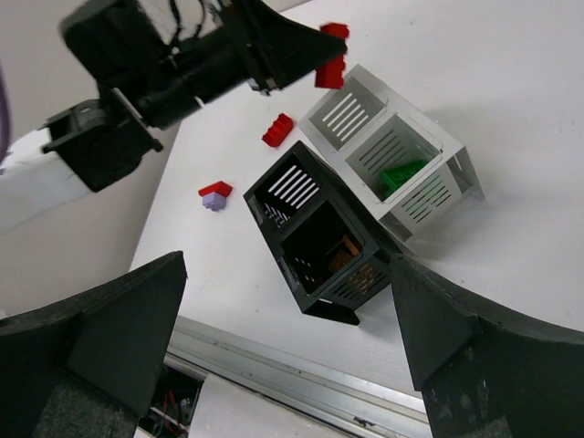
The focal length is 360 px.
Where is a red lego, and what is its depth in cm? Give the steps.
Pixel: (278, 131)
Opposite edges: (269, 144), (289, 117)
Span in pixels = √((289 - 269)² + (144 - 117)²) = 34 px
Actual span ≈ 6.1 cm
Depth = focal length · actual span / span in pixels = 360 · 6.1 / 34 = 64.6 cm
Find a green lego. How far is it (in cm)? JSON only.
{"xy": [396, 177], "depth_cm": 42.9}
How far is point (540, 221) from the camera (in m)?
0.385
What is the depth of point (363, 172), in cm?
42.5
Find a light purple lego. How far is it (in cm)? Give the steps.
Pixel: (213, 201)
Opposite edges: (203, 196), (224, 206)
Span in pixels = √((224 - 203)² + (206 - 196)²) = 23 px
Actual span ≈ 4.5 cm
Depth = focal length · actual span / span in pixels = 360 · 4.5 / 23 = 70.4 cm
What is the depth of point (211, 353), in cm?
59.2
